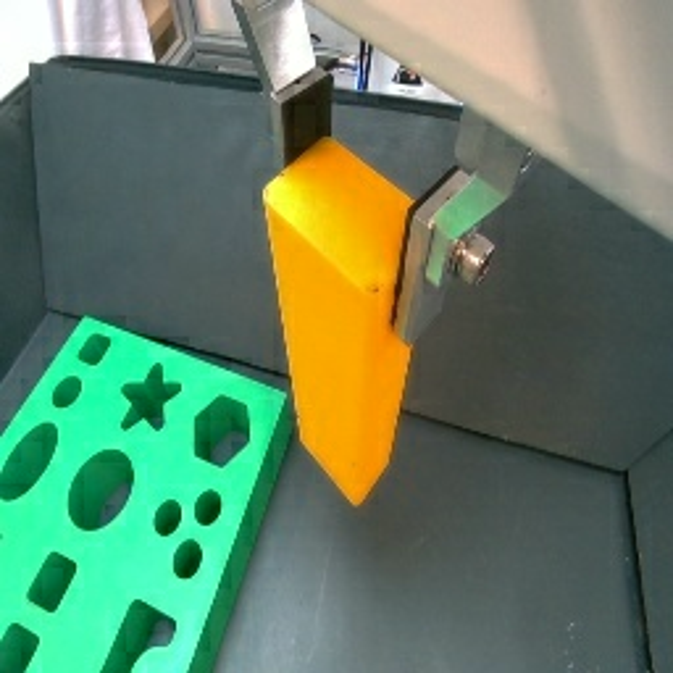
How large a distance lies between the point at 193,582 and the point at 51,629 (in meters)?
0.099

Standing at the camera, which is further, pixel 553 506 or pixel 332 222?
pixel 553 506

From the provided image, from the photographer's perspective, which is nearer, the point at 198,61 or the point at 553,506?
the point at 553,506

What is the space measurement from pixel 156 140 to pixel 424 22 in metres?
0.425

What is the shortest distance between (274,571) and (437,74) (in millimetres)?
336

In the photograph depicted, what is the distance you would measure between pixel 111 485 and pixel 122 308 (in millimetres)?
161

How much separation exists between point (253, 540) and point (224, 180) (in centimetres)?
26.3

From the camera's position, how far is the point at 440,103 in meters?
0.381

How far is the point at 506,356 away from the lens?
14.81 inches

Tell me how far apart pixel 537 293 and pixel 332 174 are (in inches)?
11.41

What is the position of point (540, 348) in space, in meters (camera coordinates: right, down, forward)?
(0.190, 0.006, 0.368)

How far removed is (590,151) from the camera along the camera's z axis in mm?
64

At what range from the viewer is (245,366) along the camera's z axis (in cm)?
44.8

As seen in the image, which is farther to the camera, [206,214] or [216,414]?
[206,214]

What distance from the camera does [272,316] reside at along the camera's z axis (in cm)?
42.7

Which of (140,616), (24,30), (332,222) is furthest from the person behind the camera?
(24,30)

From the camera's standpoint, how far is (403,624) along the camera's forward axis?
12.83 inches

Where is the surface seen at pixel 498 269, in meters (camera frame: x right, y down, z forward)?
(0.151, -0.047, 0.366)

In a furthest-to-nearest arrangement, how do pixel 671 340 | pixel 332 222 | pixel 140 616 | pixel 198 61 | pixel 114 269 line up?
pixel 198 61, pixel 114 269, pixel 671 340, pixel 140 616, pixel 332 222

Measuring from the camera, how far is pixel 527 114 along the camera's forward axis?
2.65 inches

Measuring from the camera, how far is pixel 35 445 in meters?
0.371

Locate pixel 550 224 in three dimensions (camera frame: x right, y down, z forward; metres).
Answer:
(0.189, -0.073, 0.348)

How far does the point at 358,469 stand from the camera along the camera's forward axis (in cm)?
20.4
